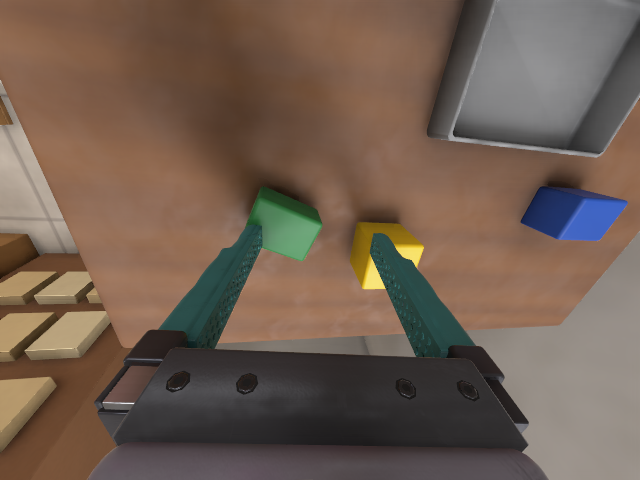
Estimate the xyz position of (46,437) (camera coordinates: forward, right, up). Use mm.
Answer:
(446, -541, -391)

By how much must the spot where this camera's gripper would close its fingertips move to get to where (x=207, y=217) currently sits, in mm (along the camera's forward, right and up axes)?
(20, -92, 18)

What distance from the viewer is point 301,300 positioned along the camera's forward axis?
0.247 meters

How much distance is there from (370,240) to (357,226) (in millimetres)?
31

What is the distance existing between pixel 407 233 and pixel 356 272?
0.056 metres

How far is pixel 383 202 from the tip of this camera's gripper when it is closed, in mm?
78

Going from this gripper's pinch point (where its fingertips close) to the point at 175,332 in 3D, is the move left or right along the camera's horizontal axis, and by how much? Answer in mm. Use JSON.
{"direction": "left", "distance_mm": 43}

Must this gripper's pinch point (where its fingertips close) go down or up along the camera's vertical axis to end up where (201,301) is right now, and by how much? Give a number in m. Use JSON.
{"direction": "down", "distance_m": 0.024}

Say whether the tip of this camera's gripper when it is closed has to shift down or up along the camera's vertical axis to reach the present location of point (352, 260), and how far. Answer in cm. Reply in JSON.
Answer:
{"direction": "down", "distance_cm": 2.0}

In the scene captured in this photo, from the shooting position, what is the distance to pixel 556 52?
16.4 cm

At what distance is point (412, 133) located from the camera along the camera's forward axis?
0.590ft

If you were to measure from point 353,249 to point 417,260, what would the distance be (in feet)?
0.189

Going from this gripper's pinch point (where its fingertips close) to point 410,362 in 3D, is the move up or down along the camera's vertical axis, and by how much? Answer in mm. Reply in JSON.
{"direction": "down", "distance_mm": 33}

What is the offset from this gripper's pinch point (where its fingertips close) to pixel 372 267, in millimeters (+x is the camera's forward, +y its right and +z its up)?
(13, 44, -23)

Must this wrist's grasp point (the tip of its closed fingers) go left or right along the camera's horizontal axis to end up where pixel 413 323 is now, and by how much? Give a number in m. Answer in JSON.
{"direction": "right", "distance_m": 0.042}

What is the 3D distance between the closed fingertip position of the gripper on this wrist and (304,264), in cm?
6.3

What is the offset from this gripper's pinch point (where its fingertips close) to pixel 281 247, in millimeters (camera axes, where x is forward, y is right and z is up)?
(6, -28, -6)

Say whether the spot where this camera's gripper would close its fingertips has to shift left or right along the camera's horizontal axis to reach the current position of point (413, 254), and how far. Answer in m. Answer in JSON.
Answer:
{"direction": "right", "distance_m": 0.077}

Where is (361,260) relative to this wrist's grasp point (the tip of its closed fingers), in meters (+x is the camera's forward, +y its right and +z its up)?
(0.026, 0.038, -0.018)

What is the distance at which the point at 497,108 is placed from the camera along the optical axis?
17.7 centimetres
